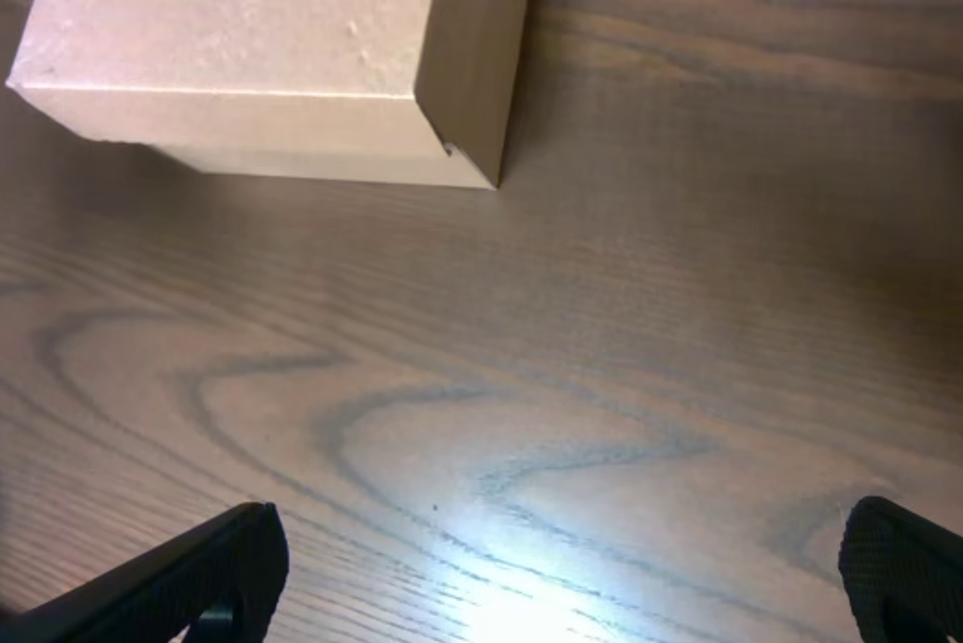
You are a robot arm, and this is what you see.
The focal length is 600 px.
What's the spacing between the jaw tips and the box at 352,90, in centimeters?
19.3 cm
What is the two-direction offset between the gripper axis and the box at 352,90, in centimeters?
7.8 cm left; 6.0 cm up
